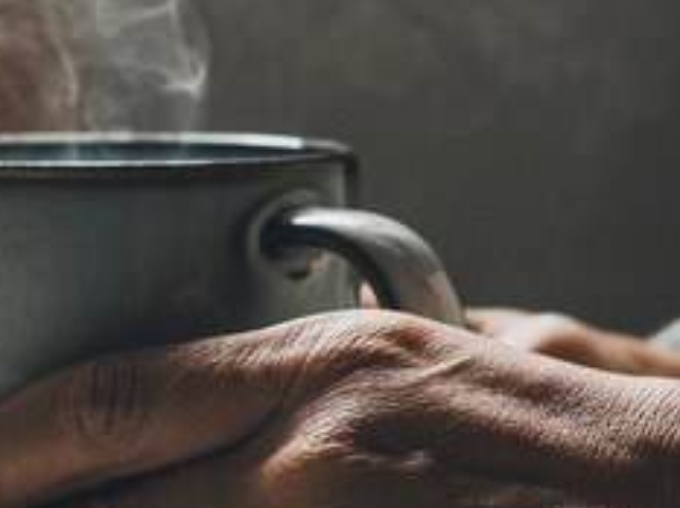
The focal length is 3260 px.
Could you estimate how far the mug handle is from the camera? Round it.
About 0.56 metres.

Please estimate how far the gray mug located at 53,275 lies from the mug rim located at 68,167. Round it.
approx 0.02 metres

